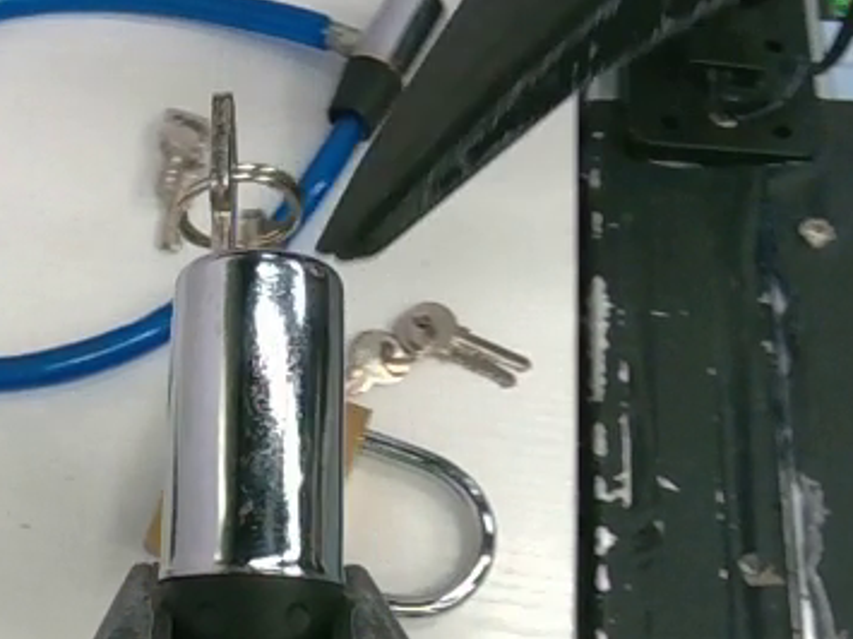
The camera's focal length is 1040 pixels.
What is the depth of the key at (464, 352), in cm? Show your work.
True size ≈ 4.3 cm
Edges: (405, 314), (514, 384)
Apparent size = √((514 − 405)² + (384 − 314)²) = 130 px
Depth = focal length × true size / apparent size = 1040 × 4.3 / 130 = 34.4 cm
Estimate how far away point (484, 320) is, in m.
0.35
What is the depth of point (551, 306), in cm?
35.6
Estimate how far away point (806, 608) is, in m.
0.31
